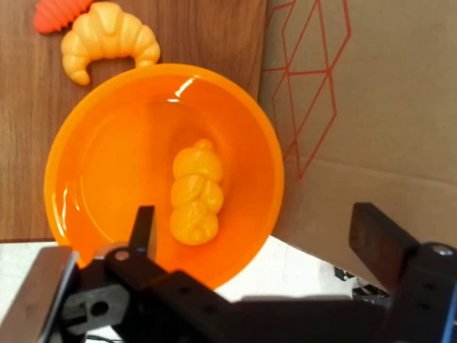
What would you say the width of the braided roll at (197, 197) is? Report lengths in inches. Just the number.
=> 1.5
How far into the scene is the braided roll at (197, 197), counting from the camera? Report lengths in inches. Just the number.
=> 10.3
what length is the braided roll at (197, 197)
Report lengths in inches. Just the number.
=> 3.1
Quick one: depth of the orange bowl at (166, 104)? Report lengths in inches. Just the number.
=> 10.6
